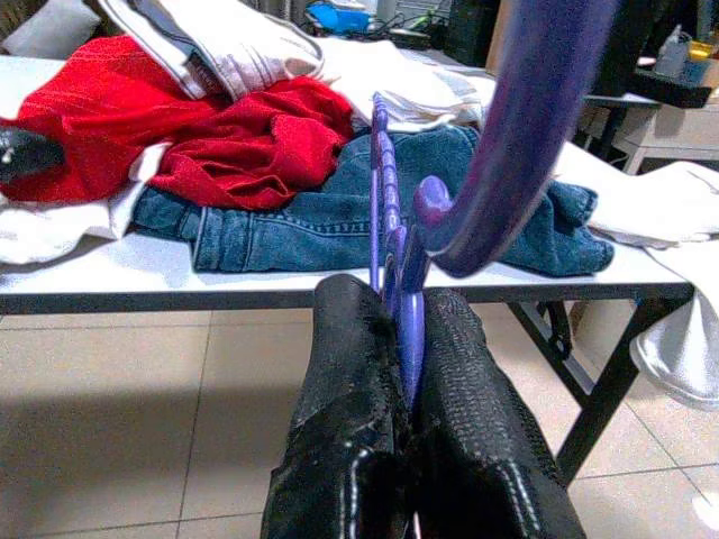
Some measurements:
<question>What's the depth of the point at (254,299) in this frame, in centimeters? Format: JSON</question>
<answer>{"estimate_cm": 29.8}</answer>
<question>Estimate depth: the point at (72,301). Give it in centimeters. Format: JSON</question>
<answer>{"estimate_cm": 27.2}</answer>
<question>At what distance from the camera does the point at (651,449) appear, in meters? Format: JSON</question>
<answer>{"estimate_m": 1.035}</answer>
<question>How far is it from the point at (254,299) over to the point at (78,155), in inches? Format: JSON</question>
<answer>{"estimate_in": 5.8}</answer>
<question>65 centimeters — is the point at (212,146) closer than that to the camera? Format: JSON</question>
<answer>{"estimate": true}</answer>
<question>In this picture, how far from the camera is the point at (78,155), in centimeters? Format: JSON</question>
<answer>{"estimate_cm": 29.5}</answer>
